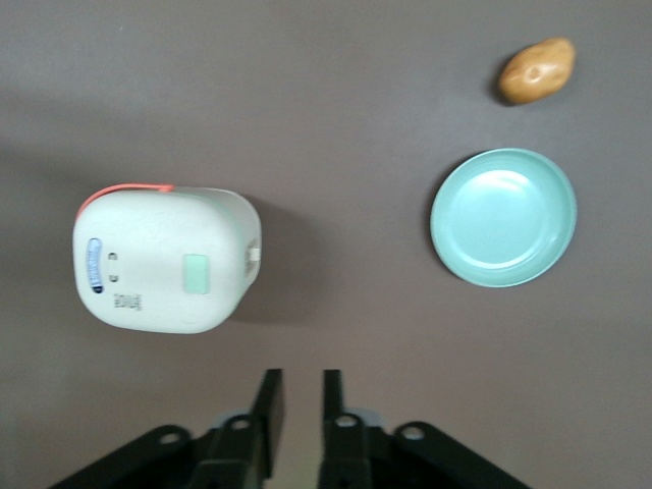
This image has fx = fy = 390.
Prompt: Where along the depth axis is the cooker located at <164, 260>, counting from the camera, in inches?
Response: About 16.8 inches

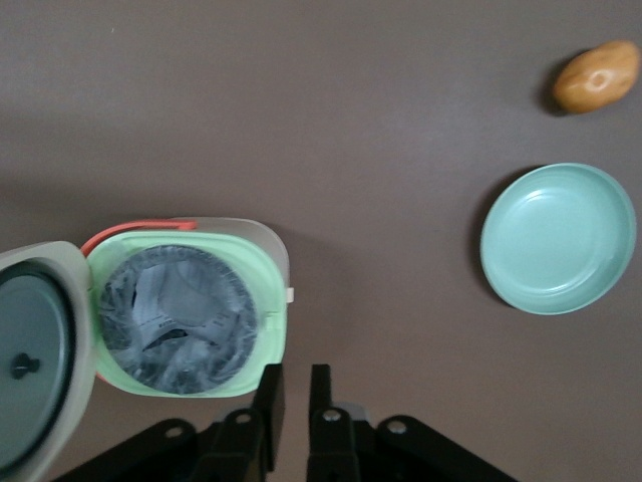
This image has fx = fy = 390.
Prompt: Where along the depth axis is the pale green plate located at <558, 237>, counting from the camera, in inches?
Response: About 19.9 inches

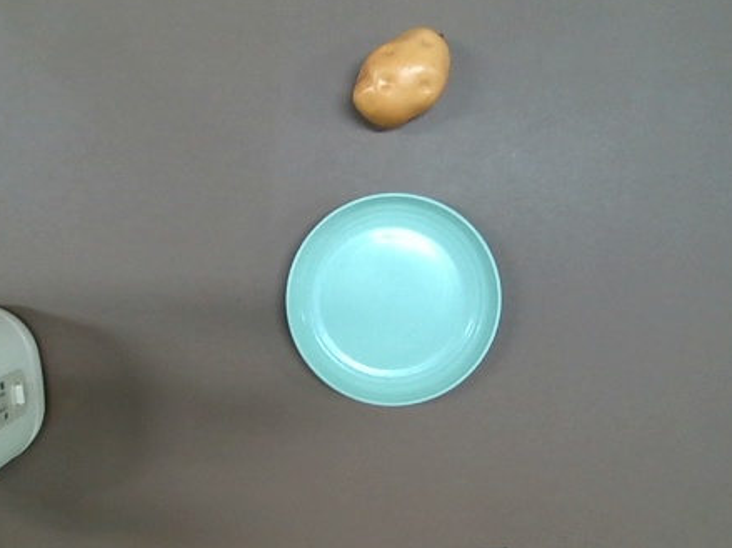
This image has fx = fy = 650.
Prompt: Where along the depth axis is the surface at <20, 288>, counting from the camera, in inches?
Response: About 24.2 inches

